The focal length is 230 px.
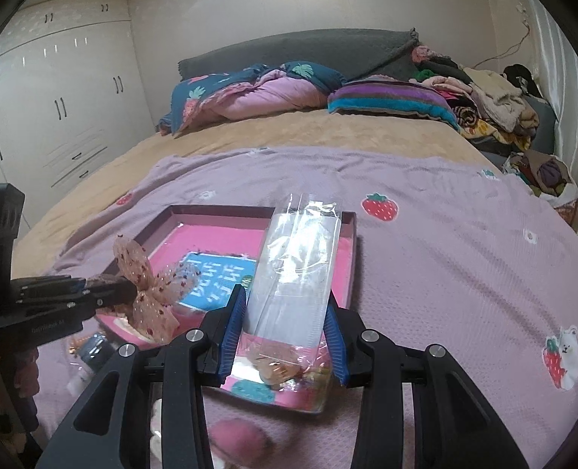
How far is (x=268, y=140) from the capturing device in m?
0.705

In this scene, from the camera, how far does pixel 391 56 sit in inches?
49.70

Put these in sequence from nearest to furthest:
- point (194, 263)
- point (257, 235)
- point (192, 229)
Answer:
point (194, 263) → point (257, 235) → point (192, 229)

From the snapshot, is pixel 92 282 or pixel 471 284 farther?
pixel 471 284

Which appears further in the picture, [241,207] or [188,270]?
[241,207]

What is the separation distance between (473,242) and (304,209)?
26.1cm

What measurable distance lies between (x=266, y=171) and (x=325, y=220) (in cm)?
37.1

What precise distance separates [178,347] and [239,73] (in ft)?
4.535

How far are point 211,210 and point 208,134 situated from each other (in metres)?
0.835

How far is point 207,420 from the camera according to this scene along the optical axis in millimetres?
137

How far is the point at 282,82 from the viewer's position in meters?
1.030

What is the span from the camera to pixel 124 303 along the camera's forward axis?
0.154 metres

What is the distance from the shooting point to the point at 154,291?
177 mm

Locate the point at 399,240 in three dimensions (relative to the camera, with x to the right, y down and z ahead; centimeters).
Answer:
(14.0, 0.8, 27.0)

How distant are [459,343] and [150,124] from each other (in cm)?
318.8

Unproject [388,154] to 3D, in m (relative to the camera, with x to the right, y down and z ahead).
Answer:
(0.238, -0.192, 0.497)

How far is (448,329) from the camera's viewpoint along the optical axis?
0.168m

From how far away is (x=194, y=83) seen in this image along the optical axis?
106.2cm

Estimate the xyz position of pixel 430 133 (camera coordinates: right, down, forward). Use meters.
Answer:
(0.507, -0.360, 0.656)

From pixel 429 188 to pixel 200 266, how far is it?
0.395 metres

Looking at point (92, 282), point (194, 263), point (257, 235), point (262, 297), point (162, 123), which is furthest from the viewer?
point (162, 123)

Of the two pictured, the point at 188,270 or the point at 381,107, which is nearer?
the point at 188,270

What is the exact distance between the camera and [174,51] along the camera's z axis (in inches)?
65.53
